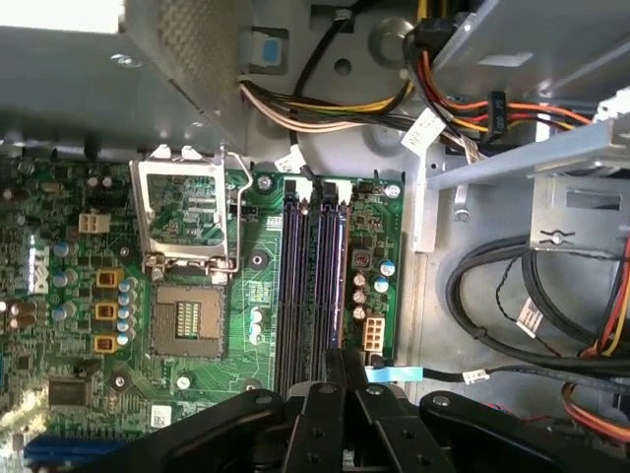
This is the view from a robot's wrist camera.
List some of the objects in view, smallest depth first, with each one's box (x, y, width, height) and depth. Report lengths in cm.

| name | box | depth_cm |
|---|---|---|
| black cable | [403, 29, 59, 108] | 17.0 |
| multicolored wire bundle | [561, 238, 69, 204] | 19.1 |
| black cable | [423, 365, 207, 30] | 19.9 |
| black cable | [522, 251, 108, 100] | 21.0 |
| multicolored wire bundle | [240, 0, 351, 136] | 21.3 |
| silver CPU socket bracket | [130, 145, 123, 138] | 21.7 |
| green motherboard | [0, 156, 404, 300] | 22.2 |
| black cable | [288, 0, 94, 182] | 22.2 |
| black cable | [445, 236, 185, 139] | 22.7 |

